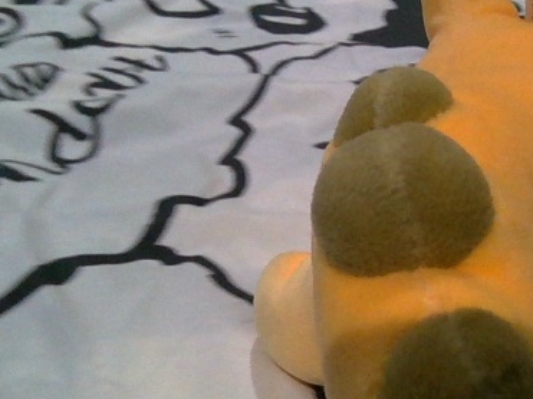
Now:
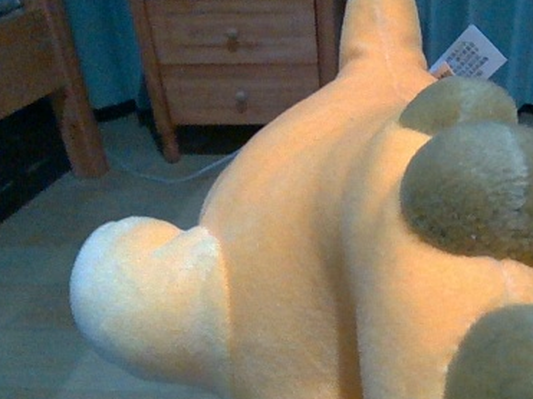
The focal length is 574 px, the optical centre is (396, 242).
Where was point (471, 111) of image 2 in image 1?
moved
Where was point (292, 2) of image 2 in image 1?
hidden
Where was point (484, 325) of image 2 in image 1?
moved
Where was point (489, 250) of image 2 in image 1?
moved
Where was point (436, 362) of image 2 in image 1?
moved
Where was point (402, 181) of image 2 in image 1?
moved
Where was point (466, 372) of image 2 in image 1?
on the gripper
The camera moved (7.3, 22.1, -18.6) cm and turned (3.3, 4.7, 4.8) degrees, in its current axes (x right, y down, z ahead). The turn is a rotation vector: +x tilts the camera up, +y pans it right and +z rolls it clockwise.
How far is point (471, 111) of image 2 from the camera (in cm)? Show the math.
Match in image 1: it moved, so can't triangulate
Estimated depth ≈ 8.4 cm
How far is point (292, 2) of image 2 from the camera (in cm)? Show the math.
Match in image 1: hidden, so can't triangulate
Estimated depth ≈ 123.3 cm
